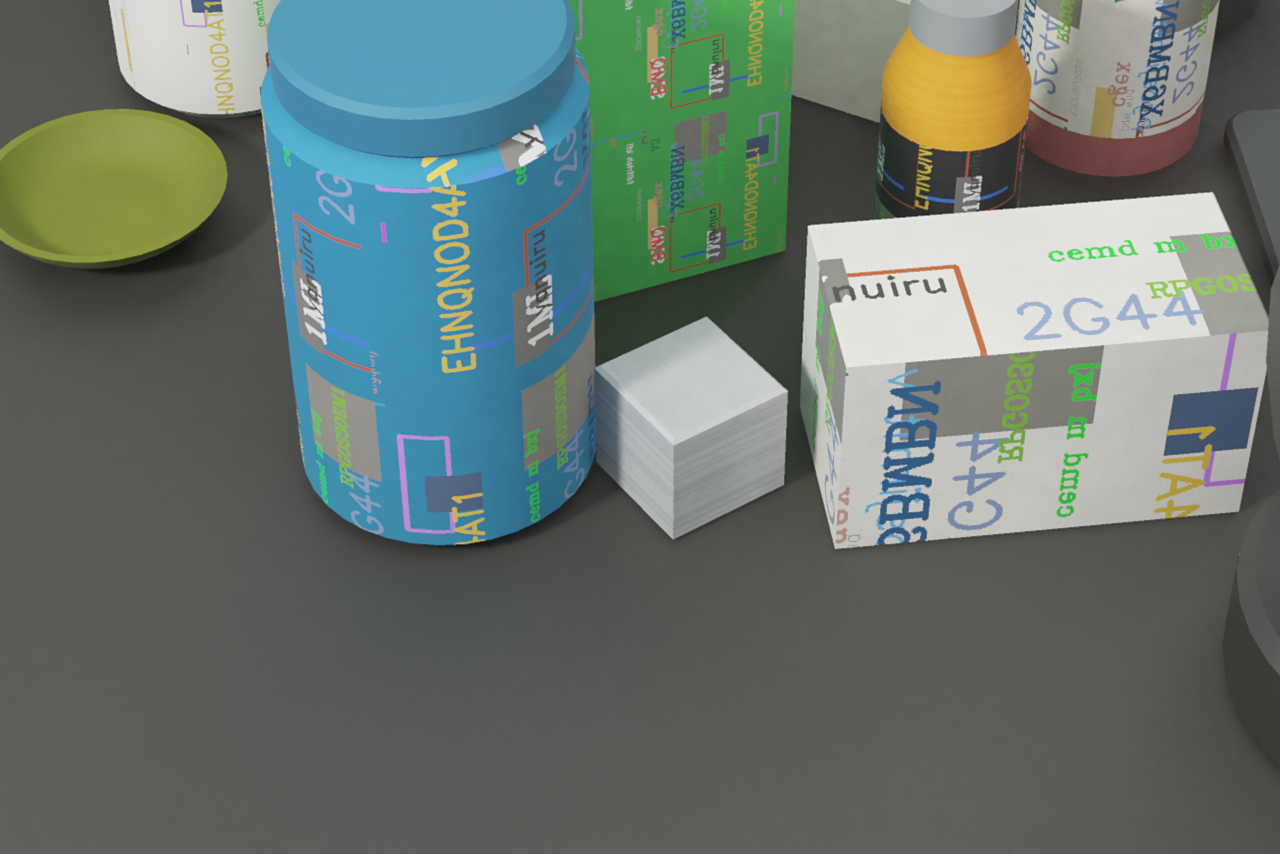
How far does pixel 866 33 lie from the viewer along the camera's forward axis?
89.0 cm

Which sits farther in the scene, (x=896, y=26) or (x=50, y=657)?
(x=896, y=26)

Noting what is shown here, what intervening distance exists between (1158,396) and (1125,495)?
0.036m

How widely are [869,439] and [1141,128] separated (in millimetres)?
192

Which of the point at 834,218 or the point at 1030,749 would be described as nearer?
the point at 1030,749

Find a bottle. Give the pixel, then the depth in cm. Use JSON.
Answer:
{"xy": [953, 112], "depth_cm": 79.3}

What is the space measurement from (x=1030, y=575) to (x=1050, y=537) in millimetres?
16

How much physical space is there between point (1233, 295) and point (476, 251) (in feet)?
0.662

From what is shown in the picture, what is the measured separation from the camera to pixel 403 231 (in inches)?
27.15

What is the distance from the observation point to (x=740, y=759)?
715mm

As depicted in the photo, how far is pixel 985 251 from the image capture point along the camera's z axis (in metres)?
0.757

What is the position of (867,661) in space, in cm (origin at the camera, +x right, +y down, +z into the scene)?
(6.0, 6.1, 73.9)

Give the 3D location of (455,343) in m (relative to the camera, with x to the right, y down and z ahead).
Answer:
(-0.047, -0.021, 0.715)

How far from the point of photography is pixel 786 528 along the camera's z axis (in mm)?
776

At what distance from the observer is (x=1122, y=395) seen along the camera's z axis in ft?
2.437

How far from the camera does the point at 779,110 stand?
0.825 m

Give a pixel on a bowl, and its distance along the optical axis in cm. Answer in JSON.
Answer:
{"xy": [107, 187], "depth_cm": 88.2}

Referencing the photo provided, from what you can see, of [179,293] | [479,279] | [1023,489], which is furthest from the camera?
[179,293]

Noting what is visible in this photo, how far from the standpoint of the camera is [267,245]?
34.12 inches
